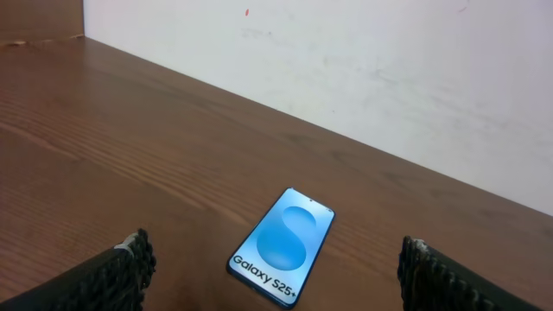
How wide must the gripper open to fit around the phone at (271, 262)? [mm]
~73 millimeters
